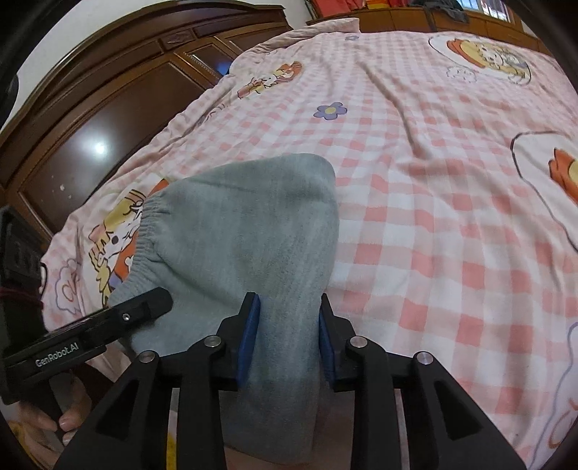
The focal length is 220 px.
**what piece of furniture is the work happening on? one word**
bed

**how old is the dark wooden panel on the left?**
can't tell from the photo

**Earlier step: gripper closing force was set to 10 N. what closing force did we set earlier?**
10 N

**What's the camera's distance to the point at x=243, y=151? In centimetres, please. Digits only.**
28.8

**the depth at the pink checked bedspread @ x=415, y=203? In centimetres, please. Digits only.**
14.6

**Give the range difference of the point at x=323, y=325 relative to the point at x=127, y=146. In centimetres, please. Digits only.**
-35.3

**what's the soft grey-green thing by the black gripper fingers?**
It's a piece of grey-green cloth, bunched or folded over.

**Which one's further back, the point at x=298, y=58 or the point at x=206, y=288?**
point at x=298, y=58

